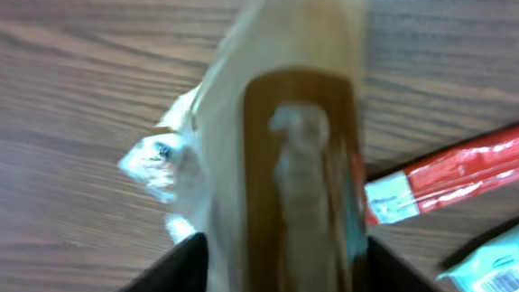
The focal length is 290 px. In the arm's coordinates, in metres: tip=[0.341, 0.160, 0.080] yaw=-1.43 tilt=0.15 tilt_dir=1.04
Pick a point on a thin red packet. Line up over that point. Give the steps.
Thin red packet: at (516, 153)
Going straight down, the gripper lands at: (304, 151)
Offset right in the image: about 0.109 m
Offset up in the image: about 0.010 m
Image right, in the arm's axes = (cos(yaw), sin(yaw)) = (cos(-1.43), sin(-1.43)) = (0.140, -0.990)
Image up, in the arm's axes = (-sin(yaw), cos(yaw)) = (0.990, 0.140)
Move = offset right * image right + offset up * image up = 0.109 * (0.140, -0.990) + 0.010 * (0.990, 0.140) = (0.025, -0.107) m
Goal = tip + move = (0.341, 0.160) + (0.025, -0.107) = (0.366, 0.053) m
Distance to move = sqrt(0.025^2 + (-0.107)^2) = 0.110 m
Lined up to begin with (within 0.02 m)? 0.110 >= 0.02, so no
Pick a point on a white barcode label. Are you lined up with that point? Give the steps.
White barcode label: at (504, 283)
Going straight down, the gripper lands at: (304, 151)
Offset right in the image: about 0.120 m
Offset up in the image: about -0.071 m
Image right, in the arm's axes = (cos(yaw), sin(yaw)) = (cos(-1.43), sin(-1.43)) = (0.140, -0.990)
Image up, in the arm's axes = (-sin(yaw), cos(yaw)) = (0.990, 0.140)
Move = offset right * image right + offset up * image up = 0.120 * (0.140, -0.990) + (-0.071) * (0.990, 0.140) = (-0.053, -0.129) m
Goal = tip + move = (0.341, 0.160) + (-0.053, -0.129) = (0.288, 0.031) m
Distance to move = sqrt((-0.053)^2 + (-0.129)^2) = 0.139 m
Lined up (within 0.02 m)? 0.139 >= 0.02, so no
